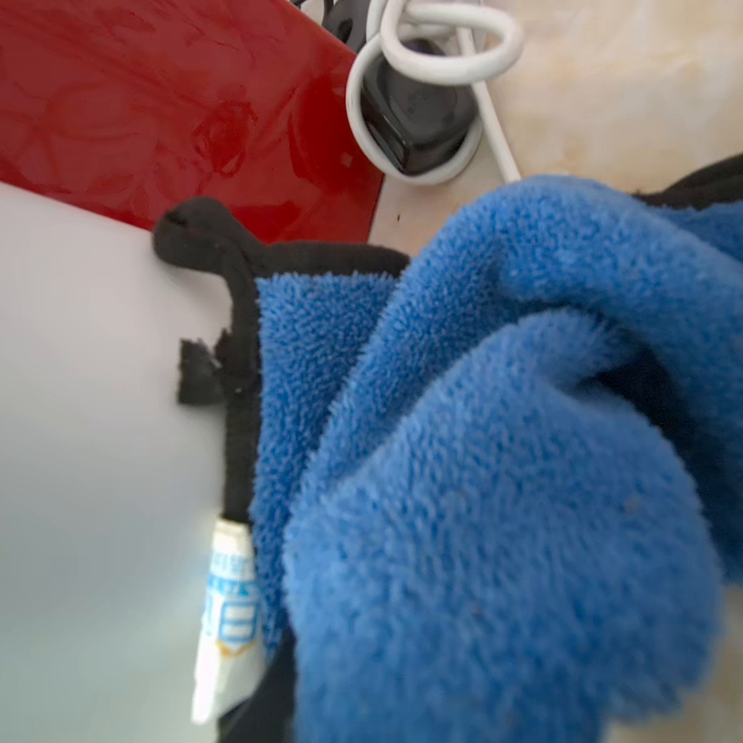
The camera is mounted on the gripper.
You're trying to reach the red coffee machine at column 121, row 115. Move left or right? The red coffee machine at column 121, row 115 is positioned to the gripper's left.
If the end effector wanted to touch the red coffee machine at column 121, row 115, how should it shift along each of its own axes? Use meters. The hand-frame displacement from the fingertips to the red coffee machine at column 121, row 115 is 0.107 metres to the left, 0.094 metres up and 0.119 metres forward.
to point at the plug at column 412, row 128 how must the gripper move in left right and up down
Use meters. The gripper is lined up with the plug at column 412, row 128 once it moves 0.006 metres to the right and 0.090 metres up.
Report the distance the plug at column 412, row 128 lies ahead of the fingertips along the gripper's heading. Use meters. Moving straight along its axis, the tool tip reaches the level of the plug at column 412, row 128 after 0.135 metres.
